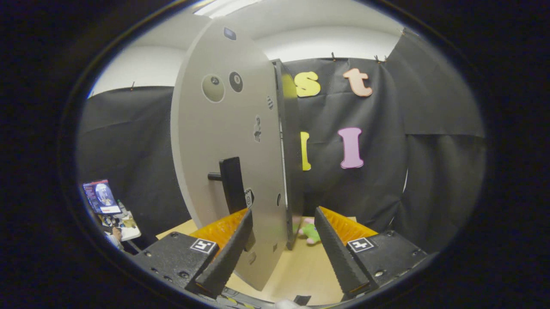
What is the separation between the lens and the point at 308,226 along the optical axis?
664mm

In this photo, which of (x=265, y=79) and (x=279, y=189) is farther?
(x=279, y=189)

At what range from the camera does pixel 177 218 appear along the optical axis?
3.327 feet

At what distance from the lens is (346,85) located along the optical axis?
0.807 metres

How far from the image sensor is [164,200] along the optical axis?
0.950m

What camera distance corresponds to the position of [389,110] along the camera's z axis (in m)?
0.738

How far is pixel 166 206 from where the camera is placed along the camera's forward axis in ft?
3.115

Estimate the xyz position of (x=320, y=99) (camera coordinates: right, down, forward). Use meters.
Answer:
(0.290, -0.496, 0.893)

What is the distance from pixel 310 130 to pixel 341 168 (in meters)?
0.383

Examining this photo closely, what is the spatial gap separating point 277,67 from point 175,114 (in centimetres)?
45.7

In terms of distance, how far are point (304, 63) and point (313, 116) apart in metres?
0.545

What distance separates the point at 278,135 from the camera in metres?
0.428

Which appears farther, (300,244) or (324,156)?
(324,156)

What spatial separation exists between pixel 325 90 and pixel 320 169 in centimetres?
66.8

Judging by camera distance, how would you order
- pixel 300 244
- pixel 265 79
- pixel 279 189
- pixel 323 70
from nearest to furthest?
1. pixel 265 79
2. pixel 279 189
3. pixel 300 244
4. pixel 323 70

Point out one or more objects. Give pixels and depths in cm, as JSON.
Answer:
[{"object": "shoe cabinet", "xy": [291, 150], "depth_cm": 50.9}]

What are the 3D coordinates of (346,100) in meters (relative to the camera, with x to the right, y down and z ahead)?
(0.478, -0.490, 0.835)

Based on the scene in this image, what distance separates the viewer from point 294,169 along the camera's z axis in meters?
0.538
